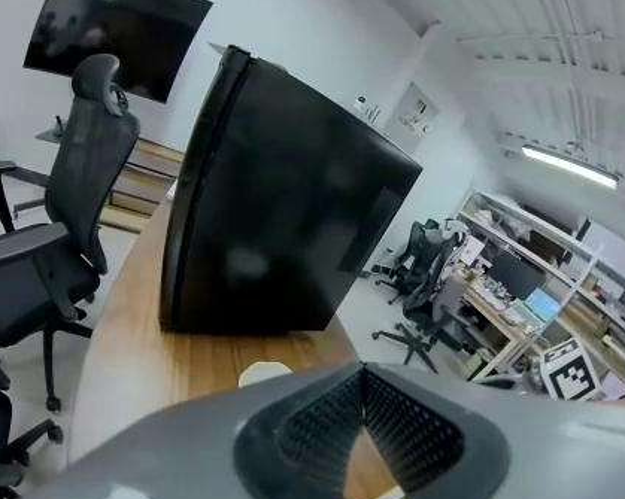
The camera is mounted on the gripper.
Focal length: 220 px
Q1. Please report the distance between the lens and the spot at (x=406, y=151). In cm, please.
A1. 206.9cm or so.

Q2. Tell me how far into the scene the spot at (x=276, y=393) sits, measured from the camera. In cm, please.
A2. I'd estimate 7.9cm.

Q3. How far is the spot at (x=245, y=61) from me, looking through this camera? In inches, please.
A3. Roughly 9.1in.

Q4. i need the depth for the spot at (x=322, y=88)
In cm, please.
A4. Somewhere near 165.3cm.

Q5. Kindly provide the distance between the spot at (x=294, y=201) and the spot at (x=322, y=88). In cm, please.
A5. Approximately 180.9cm.

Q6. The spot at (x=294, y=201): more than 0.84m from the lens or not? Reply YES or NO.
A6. NO.

